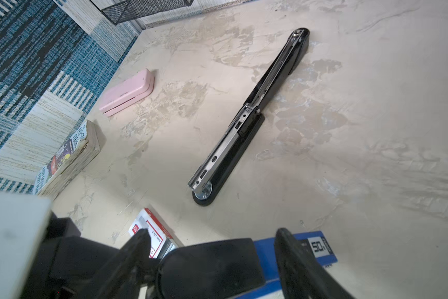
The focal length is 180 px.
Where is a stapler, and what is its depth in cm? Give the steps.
Position in the image: (246, 116)
Edges: (194, 200), (309, 35)
Size in pixels = sqrt((309 - 194)**2 + (200 - 35)**2) = 201 px
Real size ~ 28.1 cm
Depth = focal length * real size / size in pixels = 180 * 28.1 / 201 = 25.2 cm
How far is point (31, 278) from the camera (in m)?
0.086
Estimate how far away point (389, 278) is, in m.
0.146
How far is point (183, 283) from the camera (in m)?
0.088
